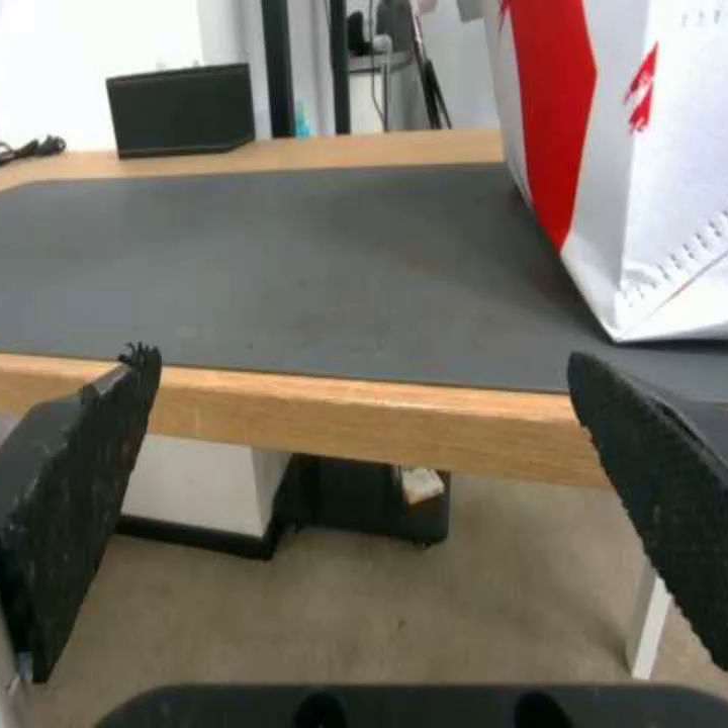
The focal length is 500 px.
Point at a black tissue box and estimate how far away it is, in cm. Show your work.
Position in the image: (178, 110)
Edges: (112, 118), (252, 105)
Apparent size = sqrt((252 - 112)^2 + (118 - 105)^2) = 141 px
Physical size: about 23.0 cm
Distance = focal length * physical size / apparent size = 500 * 23.0 / 141 = 81.6 cm
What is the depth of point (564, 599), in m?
1.08
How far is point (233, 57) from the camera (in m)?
0.99
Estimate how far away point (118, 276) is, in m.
0.38
